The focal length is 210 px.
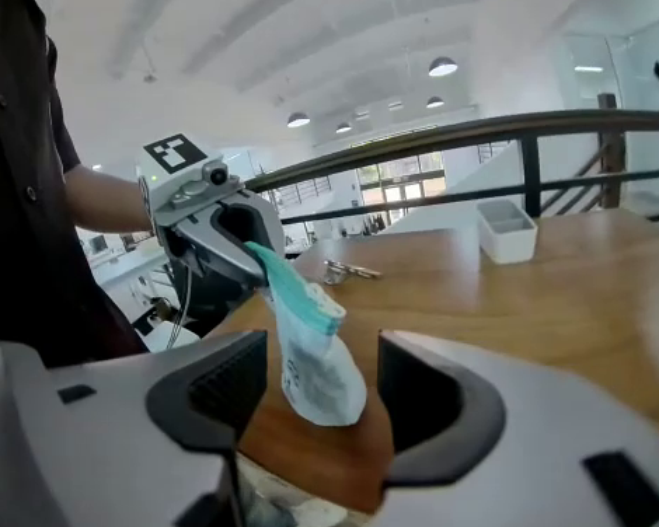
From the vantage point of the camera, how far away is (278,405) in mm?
237

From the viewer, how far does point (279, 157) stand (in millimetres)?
5854

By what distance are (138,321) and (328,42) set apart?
490.2 centimetres

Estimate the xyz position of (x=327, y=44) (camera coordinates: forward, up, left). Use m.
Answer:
(2.725, 4.136, 0.001)

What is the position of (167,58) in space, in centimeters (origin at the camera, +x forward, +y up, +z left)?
(185.1, 317.1, 264.1)

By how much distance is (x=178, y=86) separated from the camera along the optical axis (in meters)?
2.67

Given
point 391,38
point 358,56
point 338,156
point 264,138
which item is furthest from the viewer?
point 264,138

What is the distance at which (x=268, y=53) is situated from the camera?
107.16 inches

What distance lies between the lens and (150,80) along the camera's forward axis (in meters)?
2.11

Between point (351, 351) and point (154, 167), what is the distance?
1.030 ft

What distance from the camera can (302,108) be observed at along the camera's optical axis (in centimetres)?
502.6

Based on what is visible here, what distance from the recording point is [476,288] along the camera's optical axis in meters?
0.32

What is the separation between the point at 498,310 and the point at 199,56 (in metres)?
4.69

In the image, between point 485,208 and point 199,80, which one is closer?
point 485,208

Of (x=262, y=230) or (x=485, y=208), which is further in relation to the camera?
(x=485, y=208)

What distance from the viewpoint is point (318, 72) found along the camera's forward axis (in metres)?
3.59

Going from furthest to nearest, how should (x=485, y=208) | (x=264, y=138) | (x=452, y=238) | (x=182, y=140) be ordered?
1. (x=264, y=138)
2. (x=452, y=238)
3. (x=485, y=208)
4. (x=182, y=140)

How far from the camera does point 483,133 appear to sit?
1.576 feet

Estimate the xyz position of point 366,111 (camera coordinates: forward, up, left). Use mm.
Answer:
(5100, 4359, -1131)

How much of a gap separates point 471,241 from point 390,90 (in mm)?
6105

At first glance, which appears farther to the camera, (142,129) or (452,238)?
(142,129)

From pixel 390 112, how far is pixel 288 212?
4231 millimetres

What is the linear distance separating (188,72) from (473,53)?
232.40 inches
